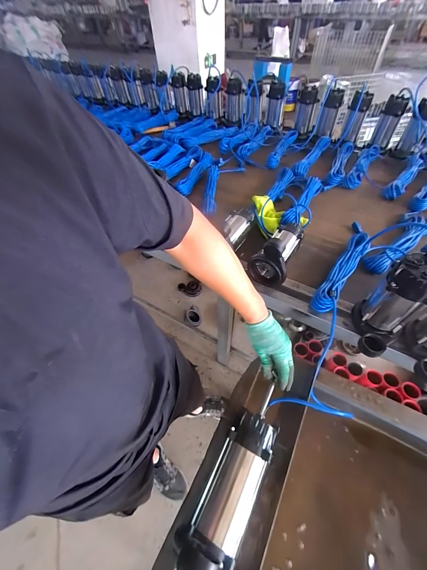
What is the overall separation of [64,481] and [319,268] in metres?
0.78

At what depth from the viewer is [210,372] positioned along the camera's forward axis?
1363mm

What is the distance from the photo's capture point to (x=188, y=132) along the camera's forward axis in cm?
143.0

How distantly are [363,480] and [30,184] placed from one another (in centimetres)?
80.2

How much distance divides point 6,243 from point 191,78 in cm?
169.1

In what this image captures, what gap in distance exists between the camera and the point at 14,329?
6.82 inches

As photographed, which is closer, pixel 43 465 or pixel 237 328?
pixel 43 465

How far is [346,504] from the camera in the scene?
1.707 ft

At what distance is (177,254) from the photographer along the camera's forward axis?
16.47 inches

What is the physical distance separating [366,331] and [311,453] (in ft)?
1.10

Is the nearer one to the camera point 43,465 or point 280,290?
point 43,465

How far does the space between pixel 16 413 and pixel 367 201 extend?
3.980 feet

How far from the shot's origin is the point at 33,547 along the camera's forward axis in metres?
0.96

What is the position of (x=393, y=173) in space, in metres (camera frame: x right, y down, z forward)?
(0.876, -0.540, 1.158)

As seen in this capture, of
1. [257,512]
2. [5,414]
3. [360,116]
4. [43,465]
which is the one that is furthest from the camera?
[360,116]

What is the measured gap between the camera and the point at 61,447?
26.1cm

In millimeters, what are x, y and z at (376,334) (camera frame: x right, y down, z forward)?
(415, 127, 607)

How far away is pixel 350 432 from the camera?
601 millimetres

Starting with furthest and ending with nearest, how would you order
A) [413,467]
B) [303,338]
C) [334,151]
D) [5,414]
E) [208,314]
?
1. [208,314]
2. [303,338]
3. [334,151]
4. [413,467]
5. [5,414]

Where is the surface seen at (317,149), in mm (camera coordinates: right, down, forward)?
(506, -654, 1156)

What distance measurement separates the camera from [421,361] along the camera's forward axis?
563 mm

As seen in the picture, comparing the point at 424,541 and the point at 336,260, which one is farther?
the point at 336,260

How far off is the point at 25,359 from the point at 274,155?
1247 mm
